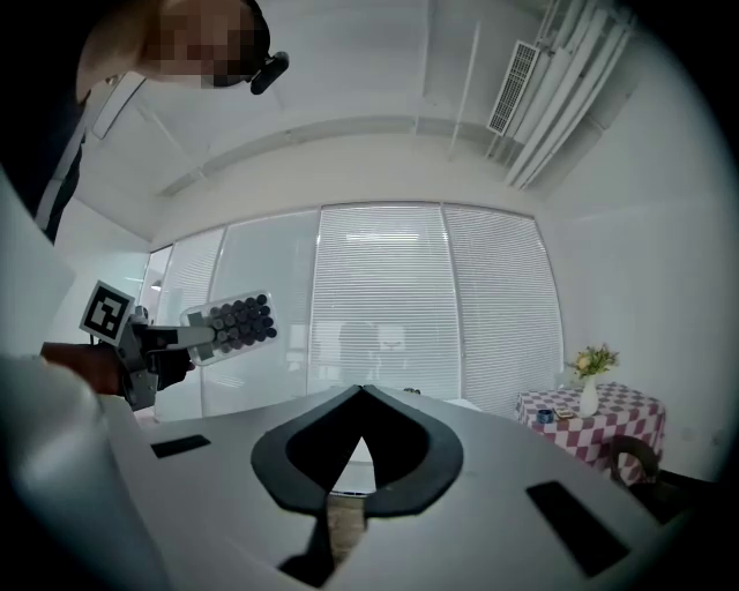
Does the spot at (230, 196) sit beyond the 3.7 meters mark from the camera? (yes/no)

No

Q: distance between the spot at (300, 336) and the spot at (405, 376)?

0.76 meters

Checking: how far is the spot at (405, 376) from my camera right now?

1.08 meters

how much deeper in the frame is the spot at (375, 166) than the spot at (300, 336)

0.31 meters

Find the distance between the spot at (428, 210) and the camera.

1.35 meters

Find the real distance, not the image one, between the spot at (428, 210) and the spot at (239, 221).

1.78 meters

